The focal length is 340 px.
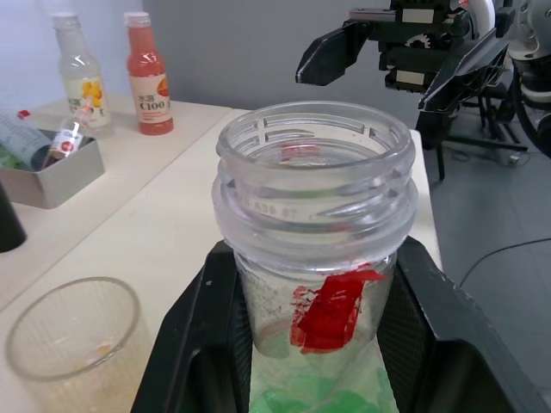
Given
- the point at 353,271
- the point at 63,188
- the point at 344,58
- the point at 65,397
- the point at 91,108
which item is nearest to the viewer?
the point at 353,271

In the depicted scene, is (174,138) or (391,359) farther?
(174,138)

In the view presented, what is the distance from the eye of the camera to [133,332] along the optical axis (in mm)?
196

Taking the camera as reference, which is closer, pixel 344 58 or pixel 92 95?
pixel 344 58

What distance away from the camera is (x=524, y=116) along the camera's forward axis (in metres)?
0.345

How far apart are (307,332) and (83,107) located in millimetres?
615

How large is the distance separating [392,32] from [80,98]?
52.0 cm

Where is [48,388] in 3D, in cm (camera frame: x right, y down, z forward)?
(-11.5, 9.3, 17.2)

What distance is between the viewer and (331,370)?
0.242ft

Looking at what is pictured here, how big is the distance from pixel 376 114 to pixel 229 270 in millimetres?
45

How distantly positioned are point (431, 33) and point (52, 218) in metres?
0.442

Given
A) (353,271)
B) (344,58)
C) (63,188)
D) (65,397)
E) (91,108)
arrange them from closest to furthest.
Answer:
1. (353,271)
2. (65,397)
3. (344,58)
4. (63,188)
5. (91,108)

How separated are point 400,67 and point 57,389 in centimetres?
27.8

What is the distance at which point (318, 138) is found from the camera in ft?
0.245

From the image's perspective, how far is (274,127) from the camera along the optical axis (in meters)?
0.074

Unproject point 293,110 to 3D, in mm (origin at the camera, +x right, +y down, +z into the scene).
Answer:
(4, -20, 73)

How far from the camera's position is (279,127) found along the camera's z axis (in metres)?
0.074

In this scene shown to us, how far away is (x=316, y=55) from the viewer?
0.669 feet

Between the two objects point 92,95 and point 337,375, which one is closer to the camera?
point 337,375

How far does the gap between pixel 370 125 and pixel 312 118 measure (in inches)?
0.48

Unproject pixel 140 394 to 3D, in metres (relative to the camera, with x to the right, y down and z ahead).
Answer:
(-0.021, 0.030, 0.054)

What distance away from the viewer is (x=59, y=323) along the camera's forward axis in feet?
0.695

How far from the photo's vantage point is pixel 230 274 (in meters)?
0.069
